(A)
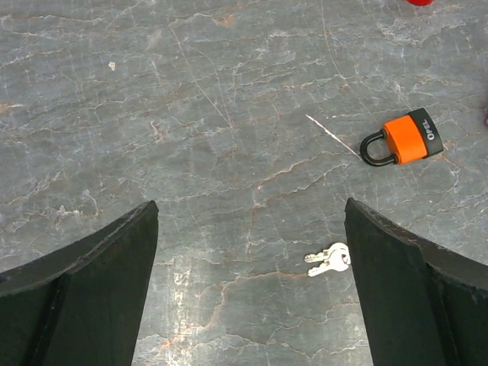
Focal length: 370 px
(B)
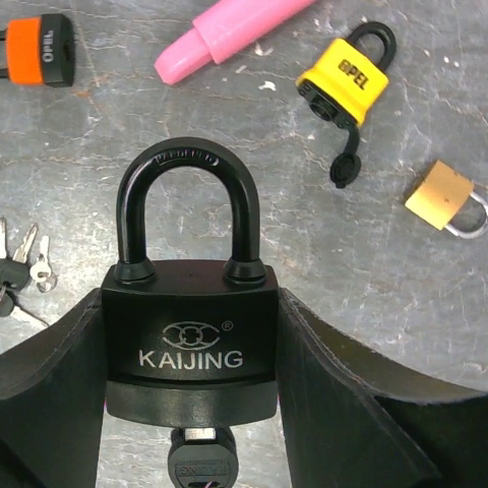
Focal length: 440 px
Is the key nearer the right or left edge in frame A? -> right
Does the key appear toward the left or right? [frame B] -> left
